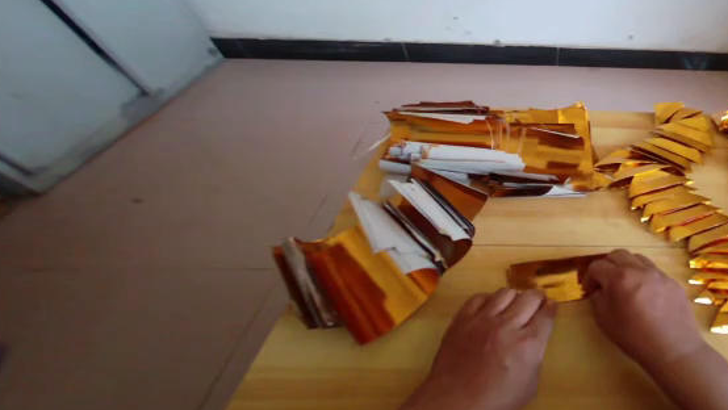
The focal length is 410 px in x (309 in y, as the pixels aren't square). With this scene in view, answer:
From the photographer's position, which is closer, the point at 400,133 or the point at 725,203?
the point at 725,203

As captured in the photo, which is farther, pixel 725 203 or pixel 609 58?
pixel 609 58

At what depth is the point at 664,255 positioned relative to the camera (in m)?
0.383

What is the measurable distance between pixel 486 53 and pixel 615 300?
152.4cm

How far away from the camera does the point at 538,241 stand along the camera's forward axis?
44.7cm

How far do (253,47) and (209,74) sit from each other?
208 millimetres

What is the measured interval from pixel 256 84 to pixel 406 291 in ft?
5.444

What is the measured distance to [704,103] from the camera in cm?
116.1

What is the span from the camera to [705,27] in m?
1.085

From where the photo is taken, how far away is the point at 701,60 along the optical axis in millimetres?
1393

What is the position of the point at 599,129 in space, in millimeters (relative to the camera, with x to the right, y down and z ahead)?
(303, -123, 516)

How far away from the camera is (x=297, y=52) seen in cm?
180.6

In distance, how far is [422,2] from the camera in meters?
1.389

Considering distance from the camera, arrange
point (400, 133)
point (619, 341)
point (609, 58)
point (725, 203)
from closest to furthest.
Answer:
point (619, 341)
point (725, 203)
point (400, 133)
point (609, 58)

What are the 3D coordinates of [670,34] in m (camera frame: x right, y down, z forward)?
(1.056, -0.810, 1.163)

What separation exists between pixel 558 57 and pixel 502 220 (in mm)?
1358

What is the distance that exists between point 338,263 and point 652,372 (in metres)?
0.286

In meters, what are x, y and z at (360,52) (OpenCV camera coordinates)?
(-0.059, -0.768, 1.685)

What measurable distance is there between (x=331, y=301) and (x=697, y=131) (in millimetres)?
500

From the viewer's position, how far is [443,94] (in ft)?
5.250

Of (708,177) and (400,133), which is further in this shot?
(400,133)

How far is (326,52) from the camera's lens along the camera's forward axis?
1.753 meters

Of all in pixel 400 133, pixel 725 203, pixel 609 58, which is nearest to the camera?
pixel 725 203
